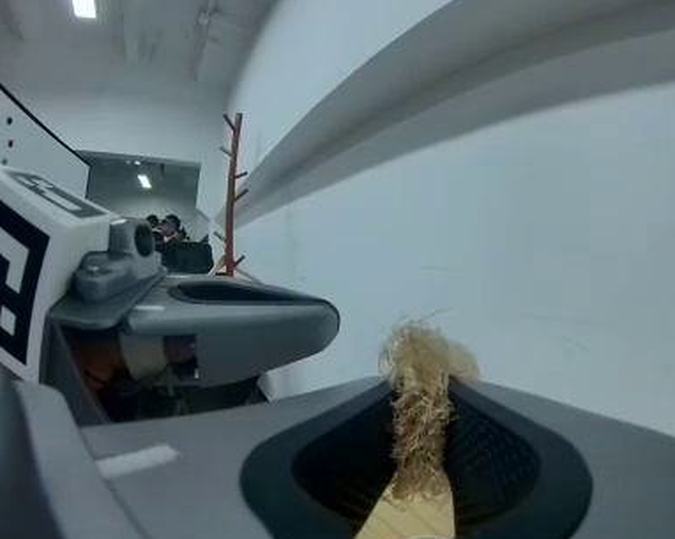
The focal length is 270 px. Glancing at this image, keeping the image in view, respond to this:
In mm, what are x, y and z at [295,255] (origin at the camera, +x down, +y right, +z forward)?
(-60, -181, 1196)

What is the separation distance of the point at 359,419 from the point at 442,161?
52.8 cm

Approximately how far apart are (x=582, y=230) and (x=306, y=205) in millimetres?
969

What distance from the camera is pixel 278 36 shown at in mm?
1113

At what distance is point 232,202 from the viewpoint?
3.800 ft

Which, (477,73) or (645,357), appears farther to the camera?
(477,73)

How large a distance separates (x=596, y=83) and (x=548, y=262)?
0.294 meters

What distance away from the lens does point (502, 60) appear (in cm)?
33.9

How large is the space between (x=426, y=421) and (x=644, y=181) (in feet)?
1.309

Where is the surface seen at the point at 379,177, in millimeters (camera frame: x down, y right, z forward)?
(-243, 102, 676)

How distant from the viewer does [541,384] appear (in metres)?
0.334

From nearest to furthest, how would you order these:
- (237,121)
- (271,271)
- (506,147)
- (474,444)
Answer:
(474,444), (506,147), (237,121), (271,271)

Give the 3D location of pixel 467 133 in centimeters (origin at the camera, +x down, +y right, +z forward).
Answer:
(-26.5, 23.7, 42.8)

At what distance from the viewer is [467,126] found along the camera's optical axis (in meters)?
0.426

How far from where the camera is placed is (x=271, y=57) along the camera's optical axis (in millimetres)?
1164

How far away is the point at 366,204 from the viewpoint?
728mm

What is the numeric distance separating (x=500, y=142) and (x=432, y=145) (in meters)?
0.169

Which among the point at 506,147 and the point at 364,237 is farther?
the point at 364,237

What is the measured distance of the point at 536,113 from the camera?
0.304m

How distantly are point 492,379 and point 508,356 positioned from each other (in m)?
0.061

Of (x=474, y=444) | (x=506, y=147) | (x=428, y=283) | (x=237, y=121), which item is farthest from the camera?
(x=237, y=121)

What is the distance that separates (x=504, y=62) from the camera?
0.336m

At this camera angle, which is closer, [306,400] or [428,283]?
[306,400]
